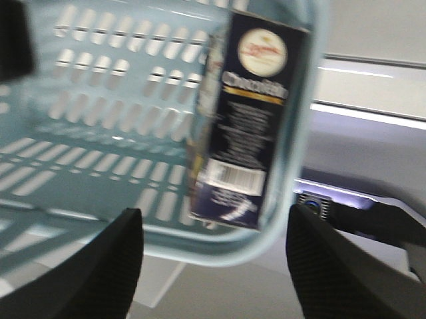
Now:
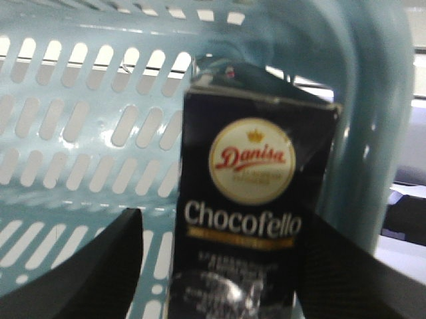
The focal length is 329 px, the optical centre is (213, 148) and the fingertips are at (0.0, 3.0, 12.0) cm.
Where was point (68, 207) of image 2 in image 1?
[117, 144]
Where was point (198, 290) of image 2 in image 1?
[225, 125]
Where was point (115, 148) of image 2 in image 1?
[145, 98]
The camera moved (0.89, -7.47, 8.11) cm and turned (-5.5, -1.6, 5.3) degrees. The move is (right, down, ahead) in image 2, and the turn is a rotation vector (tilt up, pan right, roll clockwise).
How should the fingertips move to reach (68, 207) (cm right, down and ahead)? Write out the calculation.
In image 1: (117, 144)
Lens distortion: small
Corrected for the turn = (117, 144) rotated by (5.5, 1.6, -5.3) degrees = (125, 121)
Parallax in y = 121 - 207 = -86 px
Pixels from centre = 121 - 148 = -27 px
Depth = (focal length × move down - pixels from centre × move ahead) / parallax = (329 × (-7.47) - (-27) × 8.11) / (-86) = (-2457.63 - (-218.97)) / (-86) = -2238.66 / (-86) = 26.0 cm
Right of the camera ≈ -11.3 cm
Down from the camera ≈ 4.6 cm
From the fingertips = (right, down, depth) - fingertips = (-11.3, 4.6, 26.0) - (0.0, 3.0, 12.0) = (-11.3, 1.6, 14.0) cm
If I closed now, would that point be between the fingertips? no
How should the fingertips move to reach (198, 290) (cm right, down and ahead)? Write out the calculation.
In image 1: (225, 125)
Lens distortion: small
Corrected for the turn = (225, 125) rotated by (5.5, 1.6, -5.3) degrees = (231, 91)
Parallax in y = 91 - 290 = -199 px
Pixels from centre = 91 - 148 = -57 px
Depth = (focal length × move down - pixels from centre × move ahead) / parallax = (329 × (-7.47) - (-57) × 8.11) / (-199) = (-2457.63 - (-462.27)) / (-199) = -1995.36 / (-199) = 10.0 cm
Right of the camera = (x - centre x) × depth / focal length = (198 - 213) × 10.0 / 329 = -0.5 cm
Down from the camera = (y - centre y) × depth / focal length = (290 - 148) × 10.0 / 329 = 4.3 cm
From the fingertips = (right, down, depth) - fingertips = (-0.5, 4.3, 10.0) - (0.0, 3.0, 12.0) = (-0.5, 1.3, -2.0) cm
If I closed now, would that point be between the fingertips? yes
